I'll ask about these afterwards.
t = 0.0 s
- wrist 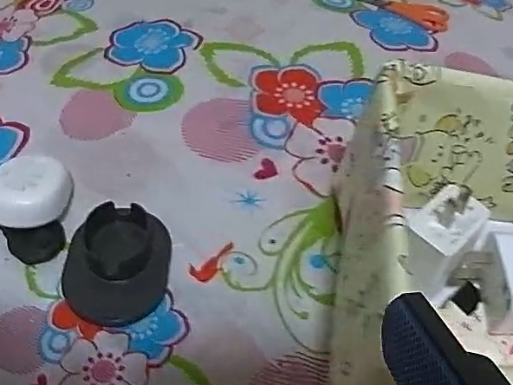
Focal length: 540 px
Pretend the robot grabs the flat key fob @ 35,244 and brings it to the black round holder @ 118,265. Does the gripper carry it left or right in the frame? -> Right.
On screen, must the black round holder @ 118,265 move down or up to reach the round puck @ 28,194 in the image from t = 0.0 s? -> Up.
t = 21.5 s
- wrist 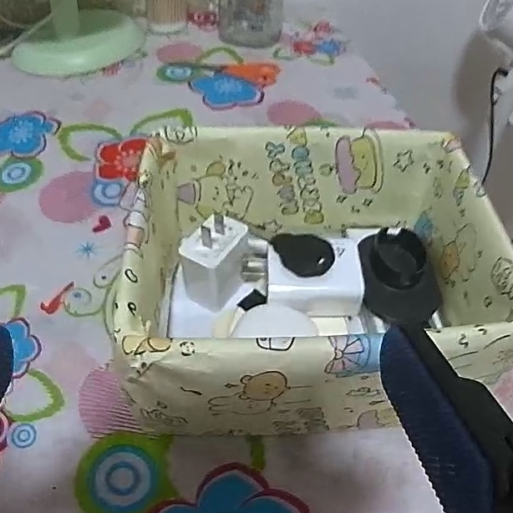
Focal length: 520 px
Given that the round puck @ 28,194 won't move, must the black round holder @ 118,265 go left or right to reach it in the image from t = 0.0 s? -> Left.
